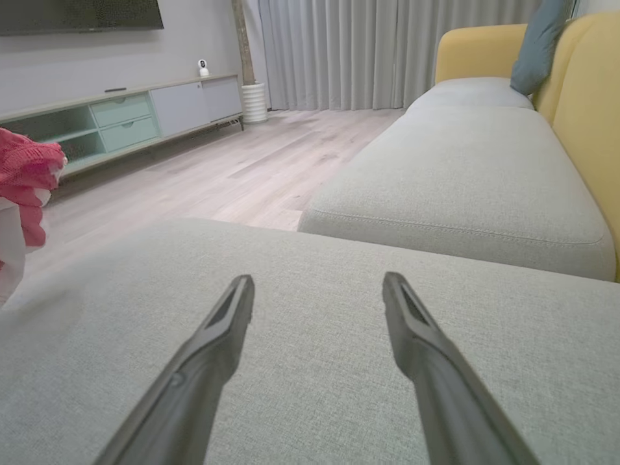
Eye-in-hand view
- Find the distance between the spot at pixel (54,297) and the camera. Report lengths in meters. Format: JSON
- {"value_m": 0.407}
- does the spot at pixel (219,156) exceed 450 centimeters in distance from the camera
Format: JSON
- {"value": false}
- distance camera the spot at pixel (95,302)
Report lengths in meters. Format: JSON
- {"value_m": 0.382}
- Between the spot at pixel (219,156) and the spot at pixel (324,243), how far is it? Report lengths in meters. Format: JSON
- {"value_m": 2.158}
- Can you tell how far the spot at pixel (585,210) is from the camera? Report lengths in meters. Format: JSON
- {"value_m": 0.541}
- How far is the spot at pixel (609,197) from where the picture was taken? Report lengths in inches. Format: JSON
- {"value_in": 22.7}
